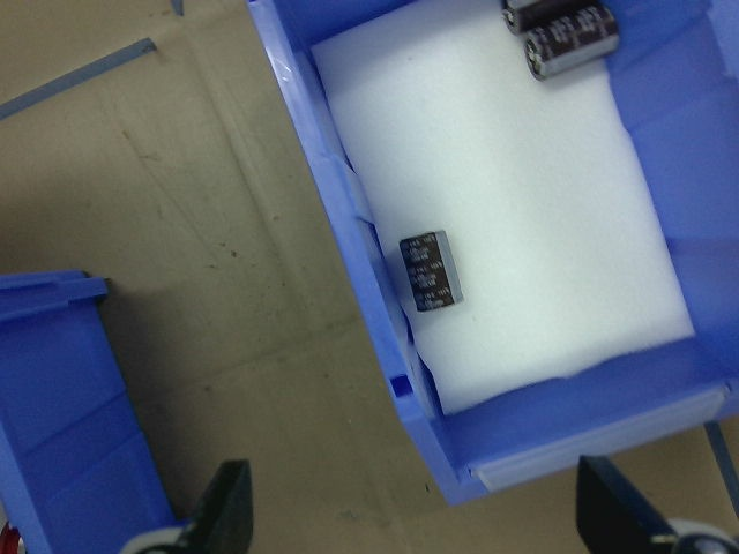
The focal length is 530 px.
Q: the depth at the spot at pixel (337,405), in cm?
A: The camera is 38.6 centimeters from the spot at pixel (337,405).
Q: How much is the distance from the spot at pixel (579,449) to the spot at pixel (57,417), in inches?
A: That's roughly 11.9 inches.
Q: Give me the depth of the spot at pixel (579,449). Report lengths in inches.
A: 12.0 inches from the camera.
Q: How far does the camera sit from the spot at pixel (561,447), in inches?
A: 12.0 inches or so.
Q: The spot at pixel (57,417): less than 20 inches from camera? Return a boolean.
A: true
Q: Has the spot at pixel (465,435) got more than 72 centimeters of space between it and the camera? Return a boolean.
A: false
